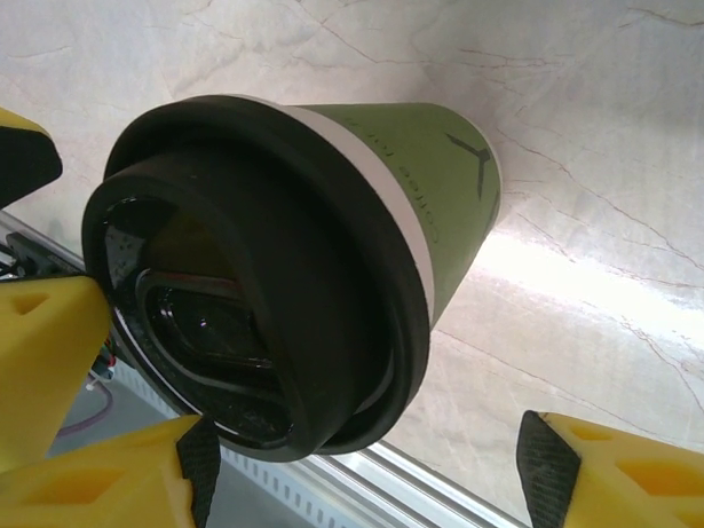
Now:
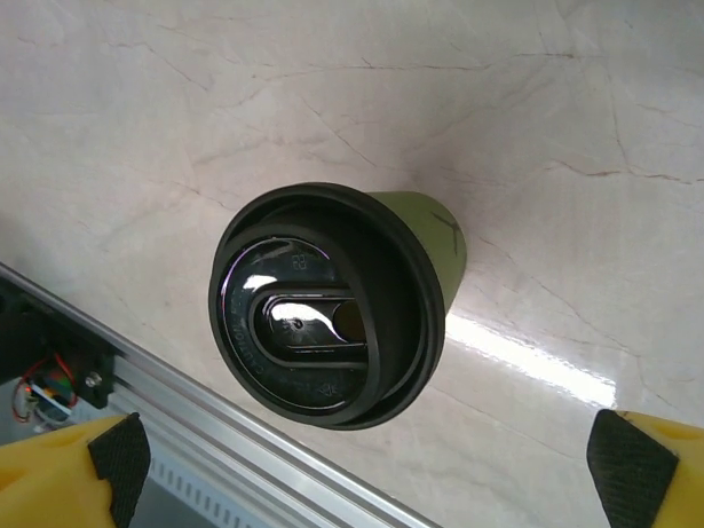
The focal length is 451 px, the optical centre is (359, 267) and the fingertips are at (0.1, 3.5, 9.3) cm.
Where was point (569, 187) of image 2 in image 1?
[659, 50]
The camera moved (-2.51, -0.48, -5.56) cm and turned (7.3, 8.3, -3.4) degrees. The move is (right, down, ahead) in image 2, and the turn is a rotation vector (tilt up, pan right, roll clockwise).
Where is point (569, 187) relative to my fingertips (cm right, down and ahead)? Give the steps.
Same point in image 1: (659, 50)
Lens distortion: small
Without the rotation = (659, 50) rotated by (-7.3, -8.3, 3.4) degrees = (570, 145)
Shift in y = 145 - 187 = -42 px
Pixels from centre = 145 - 267 = -122 px
Depth = (focal length * move down - pixels from centre * move ahead) / shift = (451 * (-0.48) - (-122) * (-5.56)) / (-42) = (-216.48 - 678.32) / (-42) = -894.8 / (-42) = 21.3 cm
Right of the camera = (x - centre x) * depth / focal length = (569 - 359) * 21.3 / 451 = 9.9 cm
Down from the camera = (y - centre y) * depth / focal length = (187 - 267) * 21.3 / 451 = -3.8 cm
Offset = (right, down, depth) - fingertips = (9.9, -3.8, 21.3) - (0.1, 3.5, 9.3) = (9.8, -7.3, 12.0) cm
Between the fingers? no
